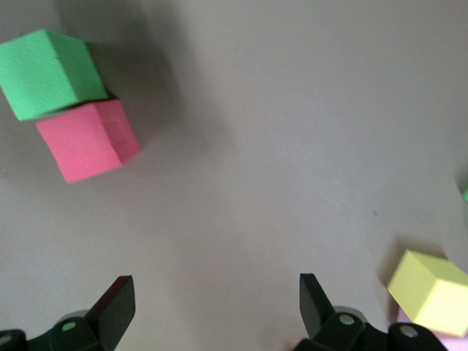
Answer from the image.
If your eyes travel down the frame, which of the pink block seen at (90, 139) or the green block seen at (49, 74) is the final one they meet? the pink block
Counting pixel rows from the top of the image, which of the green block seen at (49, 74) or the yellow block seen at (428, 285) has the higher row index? the yellow block
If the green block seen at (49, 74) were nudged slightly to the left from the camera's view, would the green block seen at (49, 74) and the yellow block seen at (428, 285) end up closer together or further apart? further apart
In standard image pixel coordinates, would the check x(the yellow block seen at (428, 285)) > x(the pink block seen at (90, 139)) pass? yes
